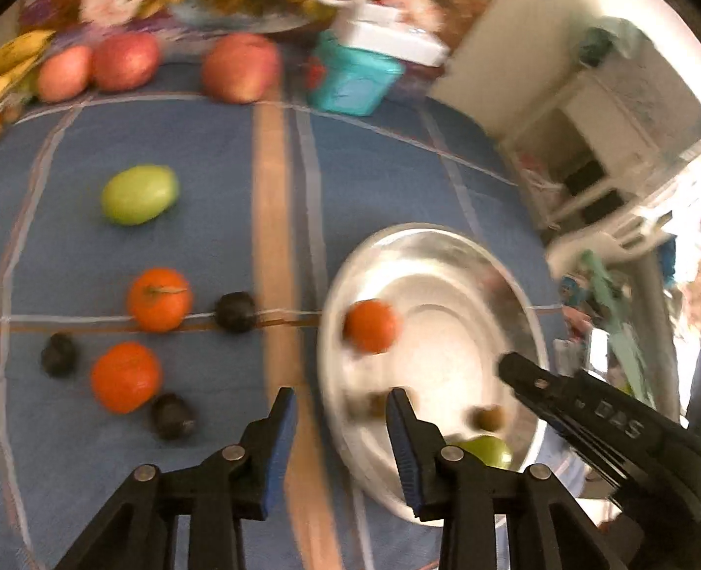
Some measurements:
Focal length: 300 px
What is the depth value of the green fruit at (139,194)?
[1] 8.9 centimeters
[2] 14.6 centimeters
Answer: 2
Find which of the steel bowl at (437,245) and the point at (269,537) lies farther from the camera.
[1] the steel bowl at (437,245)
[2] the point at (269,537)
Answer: 1
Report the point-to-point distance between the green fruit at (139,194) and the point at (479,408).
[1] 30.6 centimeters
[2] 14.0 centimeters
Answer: 1
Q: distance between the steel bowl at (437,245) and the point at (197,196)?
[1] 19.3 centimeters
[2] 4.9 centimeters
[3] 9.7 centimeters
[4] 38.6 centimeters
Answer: 1
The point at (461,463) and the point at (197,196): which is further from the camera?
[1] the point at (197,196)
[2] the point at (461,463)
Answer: 1
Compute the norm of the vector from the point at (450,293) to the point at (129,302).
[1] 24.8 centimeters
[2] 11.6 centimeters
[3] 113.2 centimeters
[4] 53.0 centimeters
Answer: 1
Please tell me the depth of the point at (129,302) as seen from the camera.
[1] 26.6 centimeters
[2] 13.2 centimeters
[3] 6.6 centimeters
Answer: 2
